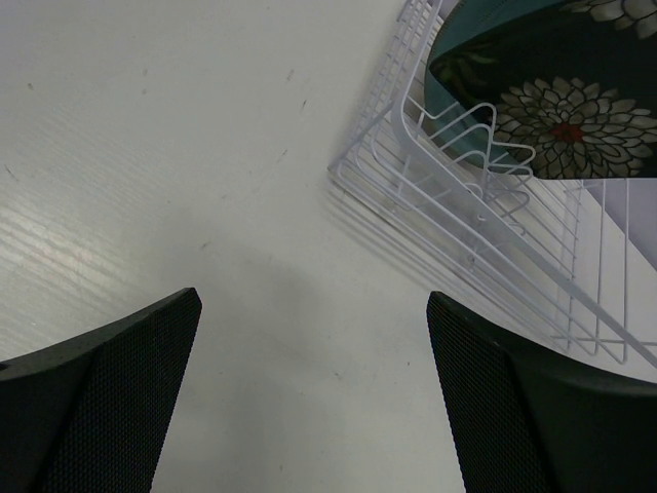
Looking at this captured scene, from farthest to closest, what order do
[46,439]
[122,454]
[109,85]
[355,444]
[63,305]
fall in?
[355,444], [109,85], [63,305], [122,454], [46,439]

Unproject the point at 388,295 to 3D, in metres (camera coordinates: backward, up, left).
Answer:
(-0.361, -0.041, -0.055)

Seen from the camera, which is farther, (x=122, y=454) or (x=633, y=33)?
(x=633, y=33)

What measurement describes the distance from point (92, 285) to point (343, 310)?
0.182m

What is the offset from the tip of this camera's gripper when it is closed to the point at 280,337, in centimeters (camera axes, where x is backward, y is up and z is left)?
(-14.8, -4.8, 2.8)

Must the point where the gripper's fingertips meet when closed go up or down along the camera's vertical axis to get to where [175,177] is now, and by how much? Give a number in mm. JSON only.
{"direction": "up", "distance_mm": 68}

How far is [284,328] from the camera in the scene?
0.301m

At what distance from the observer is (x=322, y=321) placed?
319 mm

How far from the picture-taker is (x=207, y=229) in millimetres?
284

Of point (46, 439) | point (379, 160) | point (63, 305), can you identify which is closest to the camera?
point (46, 439)

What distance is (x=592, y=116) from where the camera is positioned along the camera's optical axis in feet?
1.075

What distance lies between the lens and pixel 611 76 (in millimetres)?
296

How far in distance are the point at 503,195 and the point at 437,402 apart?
10.25 inches

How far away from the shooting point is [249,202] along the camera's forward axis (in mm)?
306

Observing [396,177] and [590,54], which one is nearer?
[590,54]

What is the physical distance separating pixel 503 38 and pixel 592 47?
0.199 feet

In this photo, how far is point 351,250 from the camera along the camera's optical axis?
0.348 meters

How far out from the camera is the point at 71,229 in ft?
0.785

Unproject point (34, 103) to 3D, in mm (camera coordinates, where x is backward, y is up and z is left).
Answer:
(-242, 89, 178)

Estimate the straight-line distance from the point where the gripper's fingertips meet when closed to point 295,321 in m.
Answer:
0.163

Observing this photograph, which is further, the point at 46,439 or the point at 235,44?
the point at 235,44

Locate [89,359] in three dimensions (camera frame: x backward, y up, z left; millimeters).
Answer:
(-84, -23, 50)

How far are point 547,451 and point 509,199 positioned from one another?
18.74 inches

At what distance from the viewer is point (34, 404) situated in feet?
0.224

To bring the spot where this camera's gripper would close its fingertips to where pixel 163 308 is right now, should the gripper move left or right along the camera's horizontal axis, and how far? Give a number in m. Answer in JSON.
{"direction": "left", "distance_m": 0.043}

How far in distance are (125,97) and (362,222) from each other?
20.8 cm

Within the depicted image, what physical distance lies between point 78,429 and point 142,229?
7.89 inches
